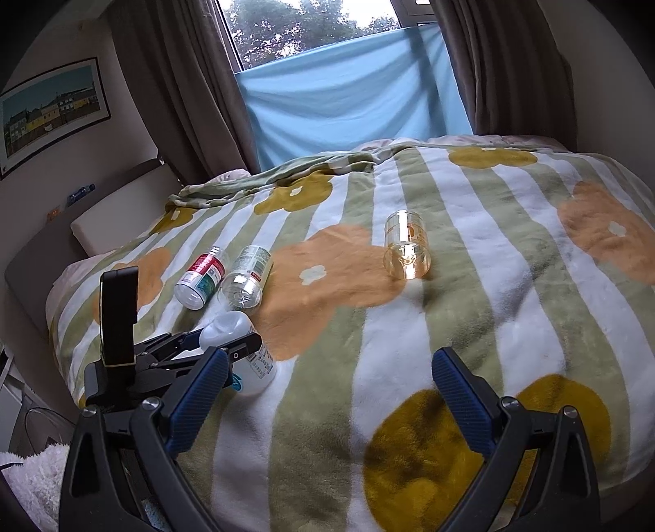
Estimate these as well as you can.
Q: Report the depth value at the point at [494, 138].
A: 68.9 centimetres
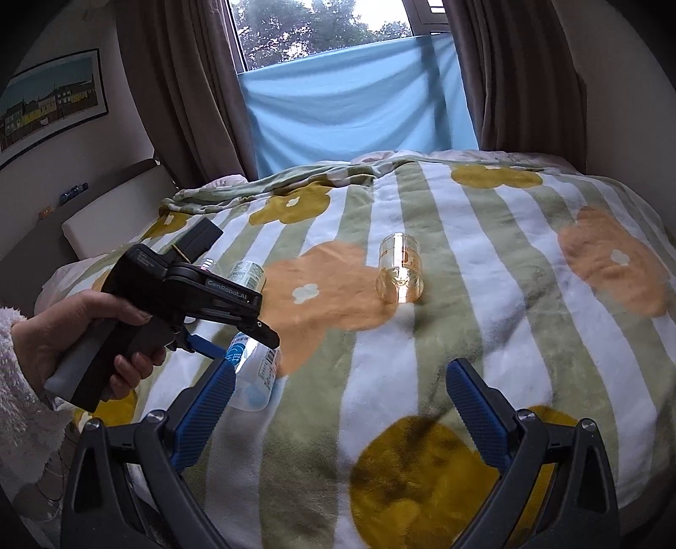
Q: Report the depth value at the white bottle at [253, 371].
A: 23.3 centimetres
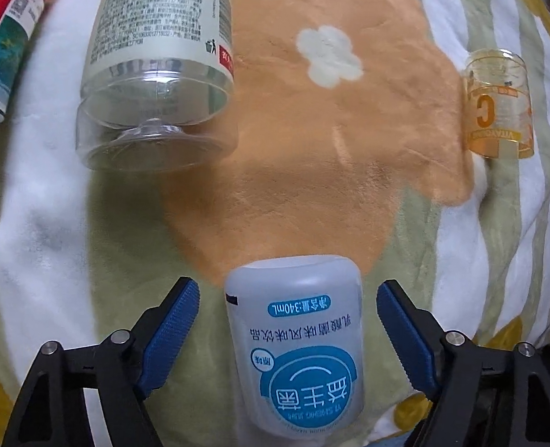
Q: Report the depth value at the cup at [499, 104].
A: 13.3 centimetres
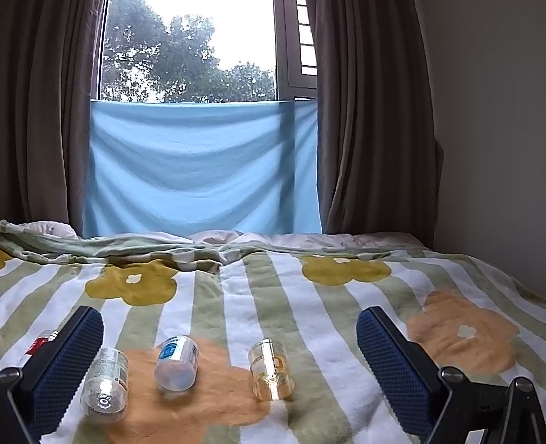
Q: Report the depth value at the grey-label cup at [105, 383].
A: 30.1 centimetres
